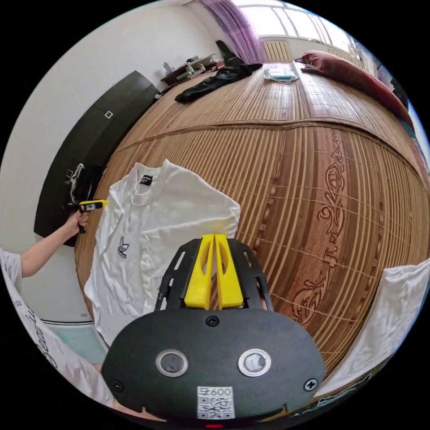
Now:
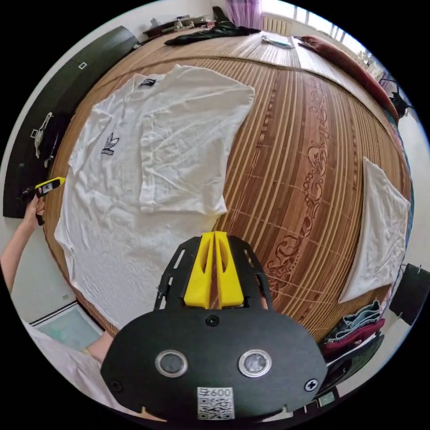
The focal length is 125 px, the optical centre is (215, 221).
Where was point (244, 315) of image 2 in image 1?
on the gripper
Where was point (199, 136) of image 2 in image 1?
hidden
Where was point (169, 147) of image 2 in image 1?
hidden
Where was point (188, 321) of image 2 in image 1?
on the gripper
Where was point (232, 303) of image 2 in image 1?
on the gripper
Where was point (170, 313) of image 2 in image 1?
on the gripper
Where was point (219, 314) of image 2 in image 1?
on the gripper
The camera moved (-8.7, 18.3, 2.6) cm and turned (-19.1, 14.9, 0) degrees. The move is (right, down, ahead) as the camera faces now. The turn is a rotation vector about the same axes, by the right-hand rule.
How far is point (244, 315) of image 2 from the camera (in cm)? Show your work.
Same point in image 1: it moves with the camera, so can't triangulate
Depth by eye ≈ 4.5 cm
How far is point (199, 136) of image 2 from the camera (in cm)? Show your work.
Same point in image 1: hidden, so can't triangulate
Depth by eye ≈ 19.8 cm
